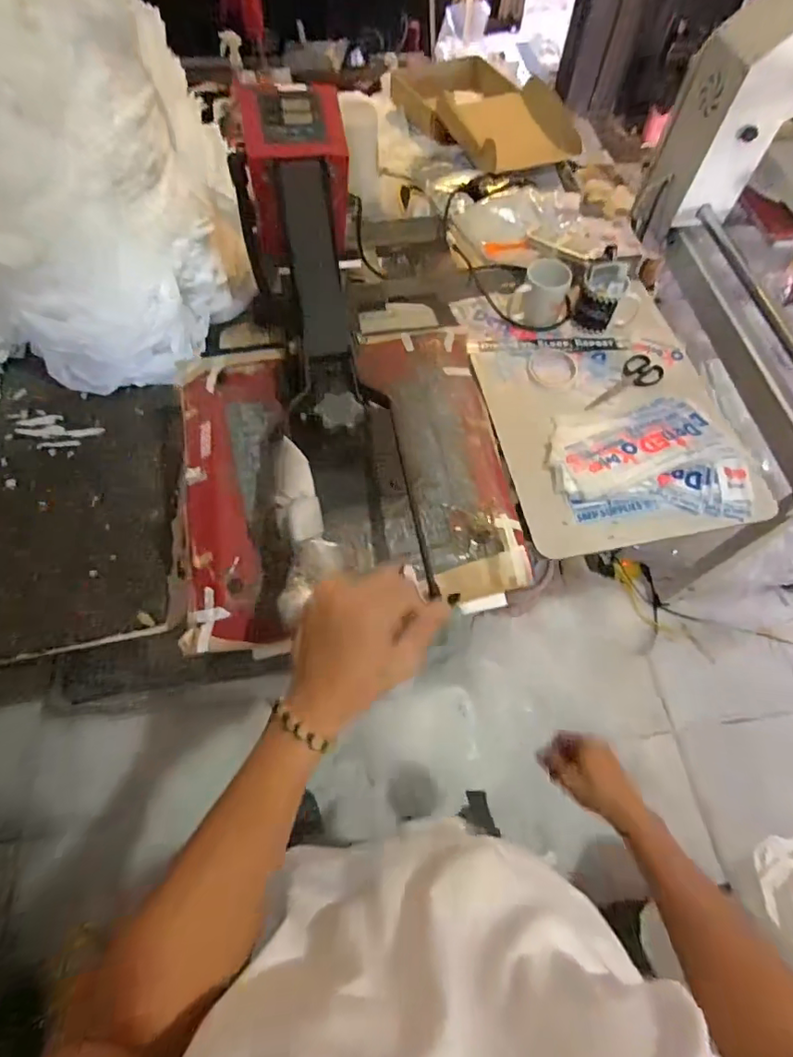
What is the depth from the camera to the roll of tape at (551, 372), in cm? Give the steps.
Edge pixels: (526, 369), (577, 369)
Actual span across the line of sight ≈ 9.1 cm
Span in the image = 577 − 526 = 51 px
Focal length ≈ 520 px
Distance from the camera = focal length × actual span / span in the image = 520 × 9.1 / 51 = 92.8 cm
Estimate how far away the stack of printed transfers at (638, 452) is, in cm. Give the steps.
Edge pixels: (547, 461), (749, 460)
Actual span across the line of sight ≈ 32.4 cm
Span in the image = √((749 − 547)² + (461 − 460)²) = 202 px
Distance from the camera = focal length × actual span / span in the image = 520 × 32.4 / 202 = 83.4 cm
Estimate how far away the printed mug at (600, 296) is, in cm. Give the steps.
Edge pixels: (613, 260), (587, 330)
Actual span across the line of sight ≈ 13.5 cm
Span in the image = √((613 − 587)² + (330 − 260)²) = 75 px
Distance from the camera = focal length × actual span / span in the image = 520 × 13.5 / 75 = 93.6 cm
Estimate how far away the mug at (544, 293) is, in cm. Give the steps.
Edge pixels: (540, 257), (540, 329)
Actual span across the line of sight ≈ 13.3 cm
Span in the image = 329 − 257 = 72 px
Distance from the camera = focal length × actual span / span in the image = 520 × 13.3 / 72 = 96.1 cm
